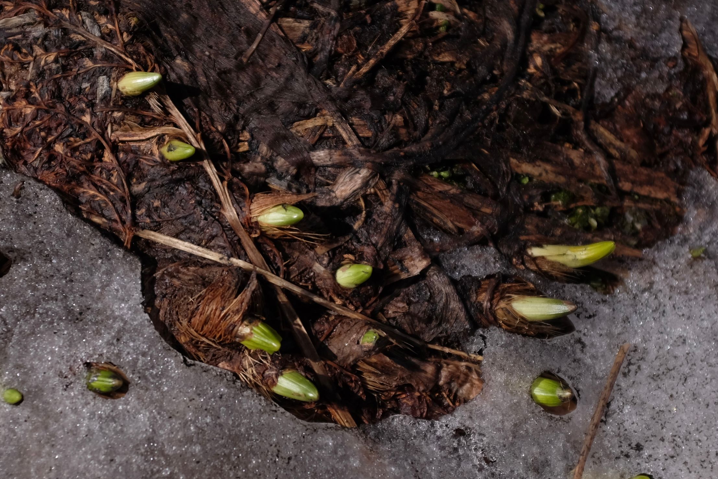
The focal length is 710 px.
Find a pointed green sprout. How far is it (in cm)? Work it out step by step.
Location: (574, 253)
Edges: (530, 255), (612, 251)
Size in the image = sqrt((612 - 530)^2 + (255 - 251)^2) = 82 px
Actual size: about 3.3 cm
Depth = focal length * actual size / size in the image = 710 * 3.3 / 82 = 28.6 cm
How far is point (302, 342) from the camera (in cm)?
27.7
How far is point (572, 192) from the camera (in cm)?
29.4
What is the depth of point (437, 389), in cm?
29.1
